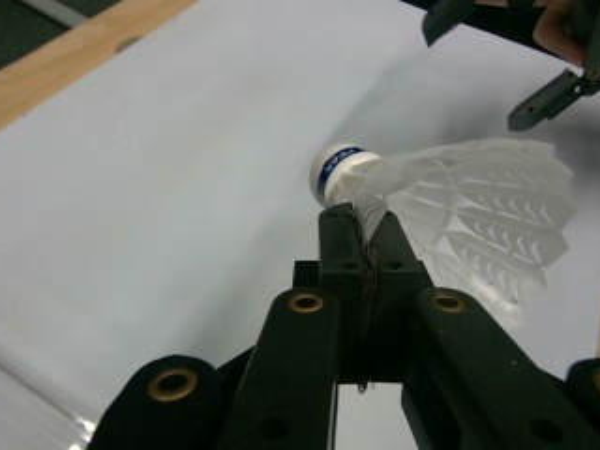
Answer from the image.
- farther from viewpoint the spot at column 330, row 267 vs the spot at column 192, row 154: spot at column 192, row 154
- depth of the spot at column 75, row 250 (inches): 11.8
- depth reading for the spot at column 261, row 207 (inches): 13.0
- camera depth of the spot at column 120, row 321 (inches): 10.7
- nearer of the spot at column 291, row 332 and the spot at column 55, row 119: spot at column 291, row 332
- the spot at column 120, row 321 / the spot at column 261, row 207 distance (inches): 5.2
